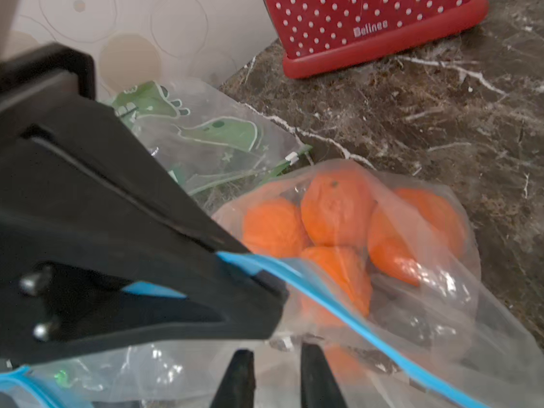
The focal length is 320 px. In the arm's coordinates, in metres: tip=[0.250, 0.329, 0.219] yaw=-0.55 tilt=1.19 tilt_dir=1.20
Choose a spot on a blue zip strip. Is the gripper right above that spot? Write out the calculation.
Blue zip strip: at (270, 266)
Where the gripper would land: (279, 363)
Offset right in the image ≈ 0.005 m, ignoring height (the point only appears left of the landing spot because of the viewpoint)
Offset up in the image ≈ 0.020 m
Image right, in the arm's axes = (cos(yaw), sin(yaw)) = (cos(-0.55), sin(-0.55)) = (0.853, -0.523)
Image up, in the arm's axes = (-sin(yaw), cos(yaw)) = (0.523, 0.853)
Move = offset right * image right + offset up * image up = 0.005 * (0.853, -0.523) + 0.020 * (0.523, 0.853) = (0.015, 0.014) m
Target = tip + move = (0.250, 0.329) + (0.015, 0.014) = (0.265, 0.343) m
Length of the move = sqrt(0.015^2 + 0.014^2) = 0.021 m
Lined up (within 0.02 m)? 0.021 >= 0.02, so no
